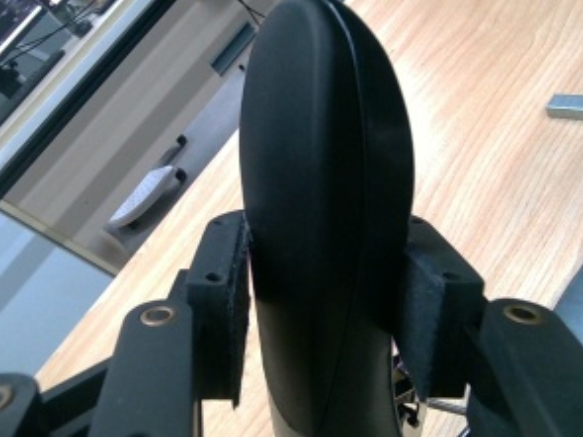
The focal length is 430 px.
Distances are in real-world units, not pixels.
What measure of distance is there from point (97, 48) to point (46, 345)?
984mm

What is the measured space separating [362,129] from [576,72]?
0.332 metres

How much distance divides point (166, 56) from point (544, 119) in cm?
141.0

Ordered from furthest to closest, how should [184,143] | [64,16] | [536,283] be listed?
[184,143]
[64,16]
[536,283]

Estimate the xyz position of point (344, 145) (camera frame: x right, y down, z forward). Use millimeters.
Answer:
(8, -11, 68)

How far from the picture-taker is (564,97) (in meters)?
0.302

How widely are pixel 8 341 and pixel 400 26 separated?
4.848 feet

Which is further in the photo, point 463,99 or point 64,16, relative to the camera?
point 64,16

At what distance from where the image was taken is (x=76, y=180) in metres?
1.395

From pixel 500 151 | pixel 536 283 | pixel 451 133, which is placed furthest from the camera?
pixel 451 133

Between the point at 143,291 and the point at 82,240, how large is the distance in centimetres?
109.9

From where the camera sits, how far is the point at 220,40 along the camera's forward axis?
5.142ft

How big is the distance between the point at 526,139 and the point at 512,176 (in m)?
0.033

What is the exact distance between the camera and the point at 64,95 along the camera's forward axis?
1.123 m

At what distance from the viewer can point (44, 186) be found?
1337 millimetres

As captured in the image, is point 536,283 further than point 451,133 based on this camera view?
No

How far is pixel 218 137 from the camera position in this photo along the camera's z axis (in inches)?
79.95

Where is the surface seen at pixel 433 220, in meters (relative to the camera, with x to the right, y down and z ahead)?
(0.104, 0.002, 0.319)

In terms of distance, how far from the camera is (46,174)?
4.369 feet

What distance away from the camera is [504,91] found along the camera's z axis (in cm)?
35.0

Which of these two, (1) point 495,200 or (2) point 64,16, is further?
(2) point 64,16

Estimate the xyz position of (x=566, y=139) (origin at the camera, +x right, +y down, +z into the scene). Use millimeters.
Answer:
(183, -53, 294)

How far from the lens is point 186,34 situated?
4.904 feet
